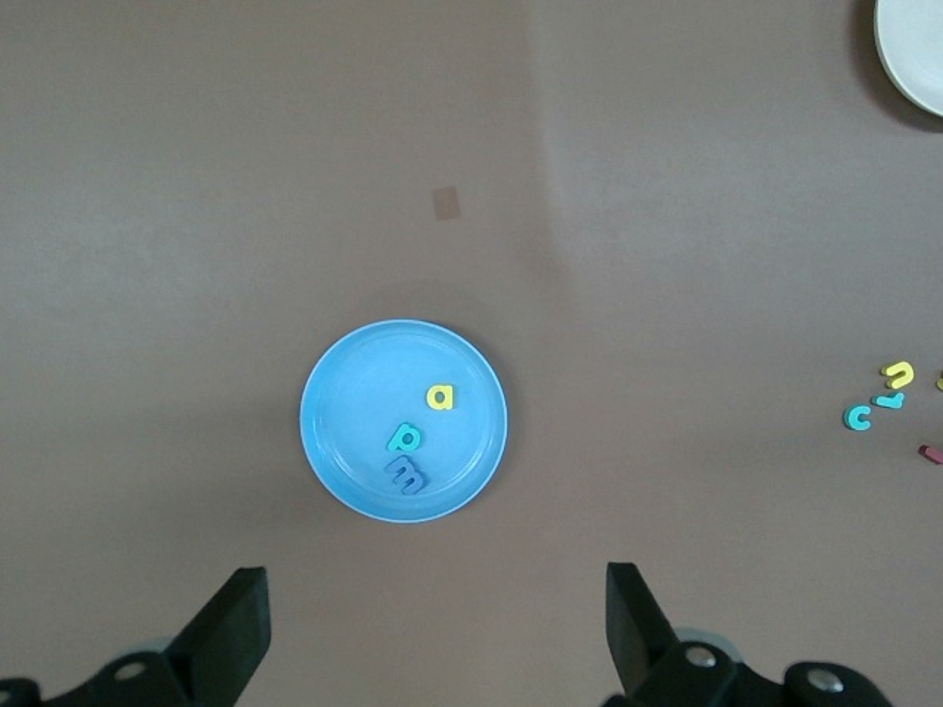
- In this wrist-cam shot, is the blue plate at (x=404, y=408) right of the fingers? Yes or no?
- no
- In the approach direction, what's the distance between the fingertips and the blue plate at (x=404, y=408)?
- approximately 39.7 centimeters
